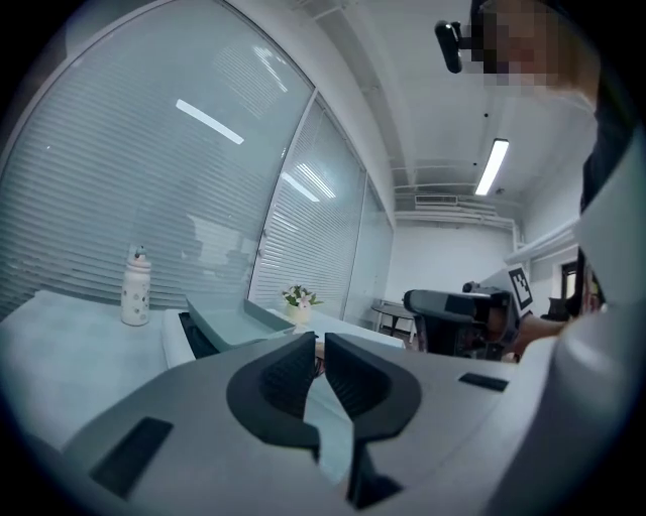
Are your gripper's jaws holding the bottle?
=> No, they aren't.
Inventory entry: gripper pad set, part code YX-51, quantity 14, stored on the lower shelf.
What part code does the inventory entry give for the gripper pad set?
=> The part code given for the gripper pad set is YX-51.
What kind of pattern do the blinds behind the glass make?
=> Thin horizontal stripes
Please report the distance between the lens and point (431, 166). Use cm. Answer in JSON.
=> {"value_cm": 233.0}
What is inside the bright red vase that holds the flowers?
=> The vase holding the flowers is pale or cream-coloured, not bright red.
